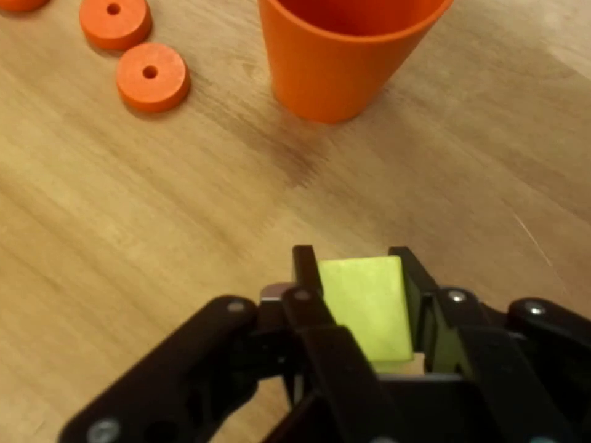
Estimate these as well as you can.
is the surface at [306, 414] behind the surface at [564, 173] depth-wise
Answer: No.
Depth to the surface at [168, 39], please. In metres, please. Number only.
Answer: 0.246
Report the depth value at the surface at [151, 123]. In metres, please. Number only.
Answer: 0.233
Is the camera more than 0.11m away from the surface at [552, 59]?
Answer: Yes.
